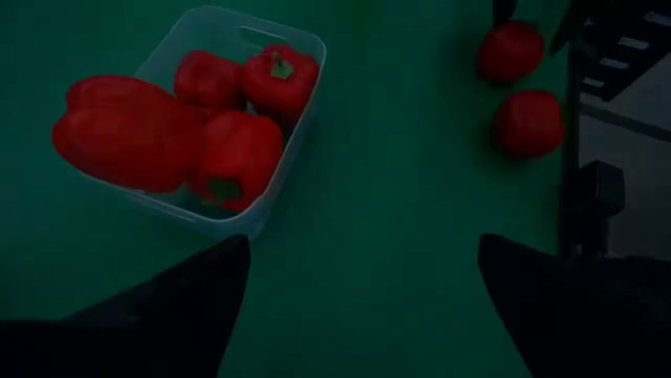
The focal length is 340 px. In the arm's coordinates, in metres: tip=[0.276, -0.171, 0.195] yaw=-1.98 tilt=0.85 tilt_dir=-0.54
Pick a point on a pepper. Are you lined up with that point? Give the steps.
Pepper: pixel (127, 132)
Spot straight below the gripper: (317, 326)
Offset right in the image ~ -0.134 m
Offset up in the image ~ 0.100 m
Image right, in the arm's axes = (cos(yaw), sin(yaw)) = (cos(-1.98), sin(-1.98)) = (-0.398, -0.917)
Image up, in the arm's axes = (-sin(yaw), cos(yaw)) = (0.917, -0.398)
Move = offset right * image right + offset up * image up = -0.134 * (-0.398, -0.917) + 0.100 * (0.917, -0.398) = (0.145, 0.083) m
Goal = tip + move = (0.276, -0.171) + (0.145, 0.083) = (0.421, -0.088) m
Distance to move = sqrt(0.145**2 + 0.083**2) = 0.167 m
Lined up (within 0.02 m)? 0.167 >= 0.02, so no
